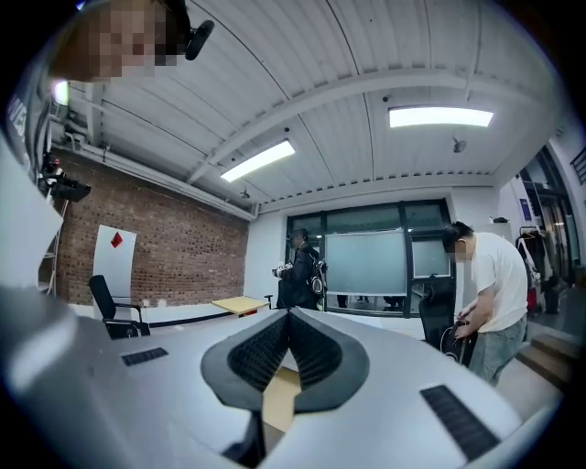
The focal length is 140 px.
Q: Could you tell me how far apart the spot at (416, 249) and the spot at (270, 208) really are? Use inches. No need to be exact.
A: Close to 124 in.
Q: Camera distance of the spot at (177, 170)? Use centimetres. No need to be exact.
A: The camera is 191 cm from the spot at (177, 170).
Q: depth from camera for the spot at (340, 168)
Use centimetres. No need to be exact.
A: It's roughly 198 cm from the lens.
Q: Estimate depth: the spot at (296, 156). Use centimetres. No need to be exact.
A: Approximately 181 cm.
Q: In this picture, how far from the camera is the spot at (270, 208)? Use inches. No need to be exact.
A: 127 in or so.
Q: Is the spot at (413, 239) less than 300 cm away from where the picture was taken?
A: yes
